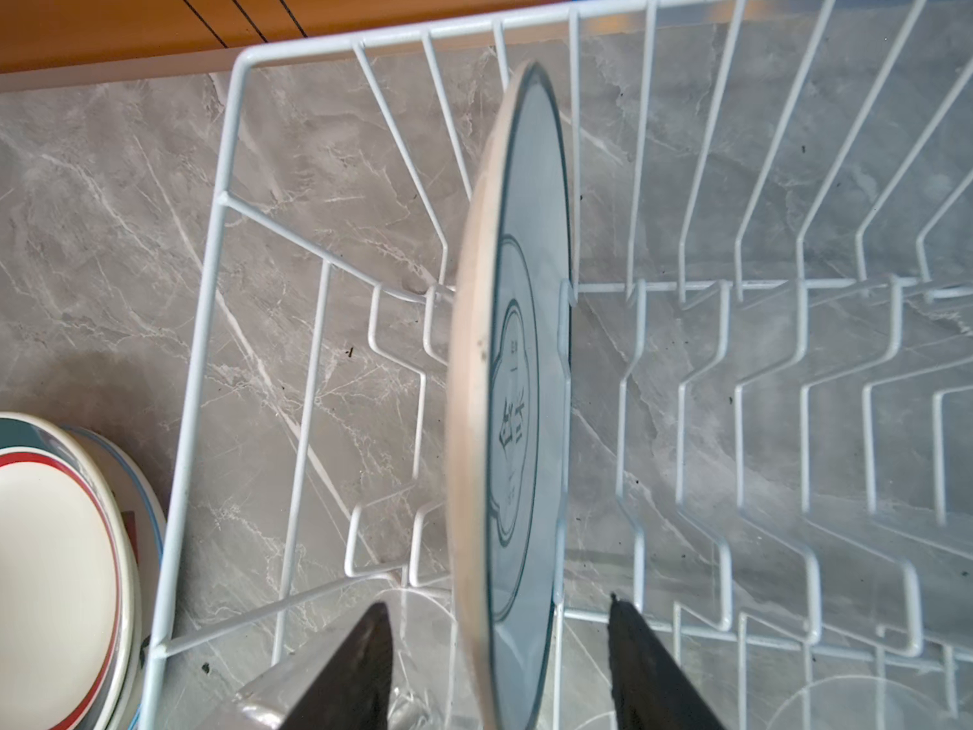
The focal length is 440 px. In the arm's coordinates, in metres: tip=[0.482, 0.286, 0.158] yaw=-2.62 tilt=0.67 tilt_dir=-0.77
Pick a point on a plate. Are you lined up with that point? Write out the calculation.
Plate: at (12, 554)
Spot straight below the gripper: (495, 625)
Gap right in the image ≈ -0.335 m
Gap up in the image ≈ -0.022 m (measured parallel to the ground, though from here the point appears above the landing spot)
Image right, in the arm's axes = (cos(yaw), sin(yaw)) = (cos(-2.62), sin(-2.62)) = (-0.867, -0.498)
Image up, in the arm's axes = (-sin(yaw), cos(yaw)) = (0.498, -0.867)
Move = gap right × image right + gap up × image up = -0.335 × (-0.867, -0.498) + (-0.022) × (0.498, -0.867) = (0.279, 0.186) m
Goal = tip + move = (0.482, 0.286) + (0.279, 0.186) = (0.761, 0.472) m
Length of the move = √(0.279² + 0.186²) = 0.335 m
Lined up (within 0.02 m)? 0.335 ≥ 0.02, so no
